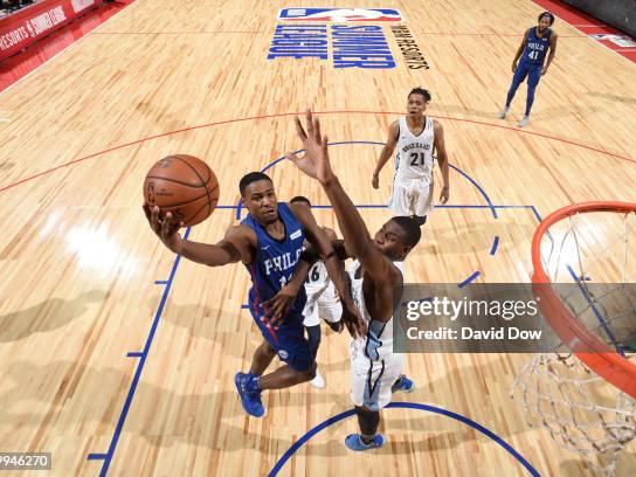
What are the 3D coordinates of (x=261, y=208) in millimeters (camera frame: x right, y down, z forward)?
(-324, -171, 2371)

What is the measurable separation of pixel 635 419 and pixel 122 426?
351 centimetres

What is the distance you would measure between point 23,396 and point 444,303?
3726mm

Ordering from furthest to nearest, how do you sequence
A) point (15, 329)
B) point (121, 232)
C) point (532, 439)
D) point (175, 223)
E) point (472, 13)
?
point (472, 13) > point (121, 232) > point (15, 329) > point (532, 439) > point (175, 223)

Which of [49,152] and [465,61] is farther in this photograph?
[465,61]

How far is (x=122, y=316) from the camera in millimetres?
3981

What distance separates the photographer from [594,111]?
24.8 feet

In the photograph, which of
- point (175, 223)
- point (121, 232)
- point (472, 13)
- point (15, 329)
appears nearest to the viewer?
point (175, 223)

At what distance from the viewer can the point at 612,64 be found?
375 inches

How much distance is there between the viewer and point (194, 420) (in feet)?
10.3

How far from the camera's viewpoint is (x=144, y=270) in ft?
14.6

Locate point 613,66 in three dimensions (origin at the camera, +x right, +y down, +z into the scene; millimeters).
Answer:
(6912, -4035, 9465)

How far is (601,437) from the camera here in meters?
2.86

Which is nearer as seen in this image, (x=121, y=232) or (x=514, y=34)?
(x=121, y=232)

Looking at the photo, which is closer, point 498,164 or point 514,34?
point 498,164

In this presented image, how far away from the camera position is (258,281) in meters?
2.52

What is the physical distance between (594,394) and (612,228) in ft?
8.35

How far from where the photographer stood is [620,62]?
964 cm

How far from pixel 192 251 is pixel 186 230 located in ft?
9.35

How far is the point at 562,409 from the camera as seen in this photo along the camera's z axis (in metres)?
3.13

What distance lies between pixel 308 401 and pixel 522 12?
49.1ft

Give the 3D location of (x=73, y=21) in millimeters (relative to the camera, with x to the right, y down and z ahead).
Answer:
(-7333, -6498, 12539)

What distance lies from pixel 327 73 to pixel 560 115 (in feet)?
15.7
